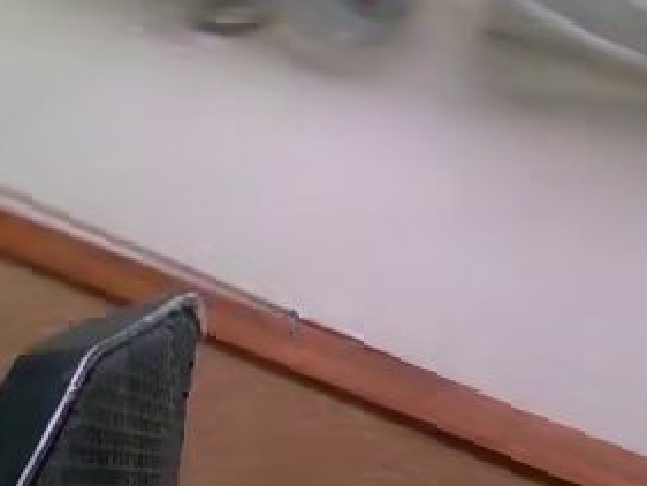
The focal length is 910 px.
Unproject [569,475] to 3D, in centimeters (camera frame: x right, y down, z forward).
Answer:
(6.9, 6.5, 24.6)

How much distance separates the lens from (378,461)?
258mm

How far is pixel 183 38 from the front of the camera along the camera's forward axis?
1.464 ft

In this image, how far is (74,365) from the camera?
7.6 cm

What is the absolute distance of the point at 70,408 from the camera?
0.071 m

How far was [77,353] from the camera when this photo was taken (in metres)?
0.078

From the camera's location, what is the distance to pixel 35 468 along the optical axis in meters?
0.065

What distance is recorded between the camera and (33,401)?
72 mm

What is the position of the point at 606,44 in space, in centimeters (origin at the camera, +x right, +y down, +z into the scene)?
(12.5, -8.7, 38.9)

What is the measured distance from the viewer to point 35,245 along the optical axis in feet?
1.109

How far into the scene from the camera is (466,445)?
0.848 feet

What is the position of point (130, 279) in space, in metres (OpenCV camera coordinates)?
(-0.066, 0.013, 0.322)
